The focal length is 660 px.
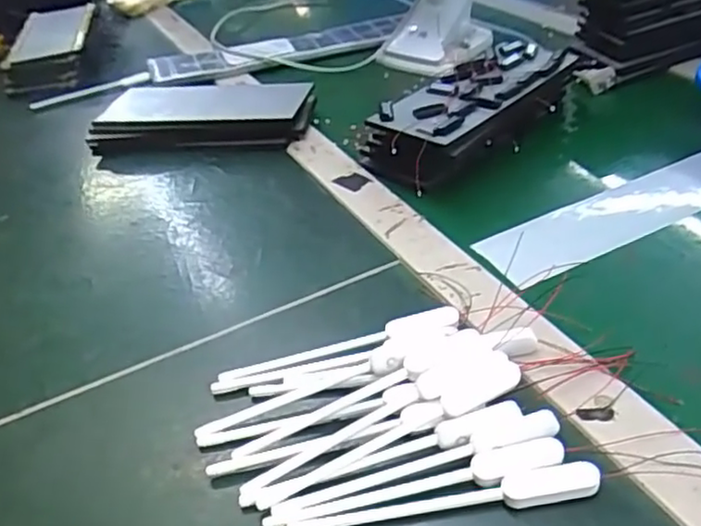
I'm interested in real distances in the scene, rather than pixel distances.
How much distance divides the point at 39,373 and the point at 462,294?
0.267 metres

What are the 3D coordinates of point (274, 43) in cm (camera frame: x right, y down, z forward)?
(-8.8, -25.6, 80.0)

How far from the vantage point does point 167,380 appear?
1.315 feet

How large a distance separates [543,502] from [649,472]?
0.175 ft

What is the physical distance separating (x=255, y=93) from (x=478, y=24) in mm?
296

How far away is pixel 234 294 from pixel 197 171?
0.190 metres

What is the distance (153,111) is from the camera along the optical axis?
2.156 ft

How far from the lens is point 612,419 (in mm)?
333

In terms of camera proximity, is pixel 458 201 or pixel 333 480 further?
pixel 458 201

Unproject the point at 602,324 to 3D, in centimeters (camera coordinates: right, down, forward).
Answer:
(15.0, 3.7, 38.6)

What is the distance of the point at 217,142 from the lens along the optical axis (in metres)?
0.631

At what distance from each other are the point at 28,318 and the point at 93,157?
0.736 ft

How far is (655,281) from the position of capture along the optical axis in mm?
408

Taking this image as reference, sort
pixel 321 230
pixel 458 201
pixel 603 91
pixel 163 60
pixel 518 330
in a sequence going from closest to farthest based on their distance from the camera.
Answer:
pixel 518 330 → pixel 321 230 → pixel 458 201 → pixel 603 91 → pixel 163 60

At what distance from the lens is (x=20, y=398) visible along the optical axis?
0.398 m

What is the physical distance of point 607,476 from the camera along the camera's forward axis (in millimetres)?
300

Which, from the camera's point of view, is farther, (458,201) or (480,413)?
(458,201)

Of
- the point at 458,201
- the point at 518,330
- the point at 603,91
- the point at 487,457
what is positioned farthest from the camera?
the point at 603,91

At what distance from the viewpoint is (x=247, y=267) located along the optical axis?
0.475 metres

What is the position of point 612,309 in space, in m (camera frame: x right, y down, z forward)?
(0.160, 0.029, 0.396)

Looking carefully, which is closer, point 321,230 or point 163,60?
point 321,230

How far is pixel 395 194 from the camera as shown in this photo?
53.1cm

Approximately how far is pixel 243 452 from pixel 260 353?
0.073 metres
